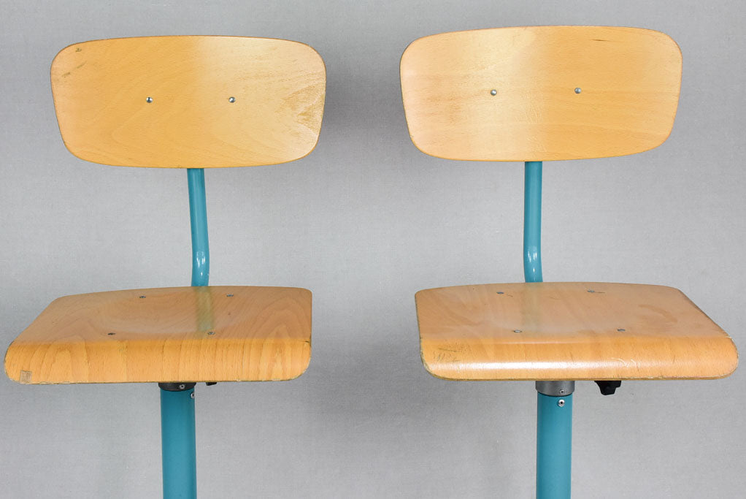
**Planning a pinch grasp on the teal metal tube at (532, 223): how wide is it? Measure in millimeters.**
Just about 24 millimeters.

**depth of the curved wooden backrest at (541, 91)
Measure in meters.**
The depth is 1.600 meters.

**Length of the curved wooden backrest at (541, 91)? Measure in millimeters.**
It's 365 millimeters long.

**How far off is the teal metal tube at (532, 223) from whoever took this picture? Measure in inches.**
Looks like 63.5 inches.

